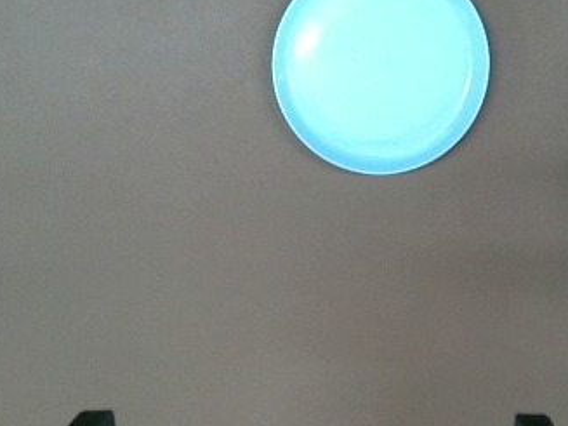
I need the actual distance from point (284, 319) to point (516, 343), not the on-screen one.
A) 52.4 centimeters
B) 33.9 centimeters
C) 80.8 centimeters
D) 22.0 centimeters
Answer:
D
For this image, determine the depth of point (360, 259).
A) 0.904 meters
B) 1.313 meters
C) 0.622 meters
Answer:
C
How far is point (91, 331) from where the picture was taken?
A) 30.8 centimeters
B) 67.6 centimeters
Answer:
B
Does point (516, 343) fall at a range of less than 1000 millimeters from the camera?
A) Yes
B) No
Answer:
A
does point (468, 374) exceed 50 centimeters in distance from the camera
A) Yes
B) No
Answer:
A
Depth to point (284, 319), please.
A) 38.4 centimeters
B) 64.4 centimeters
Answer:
B
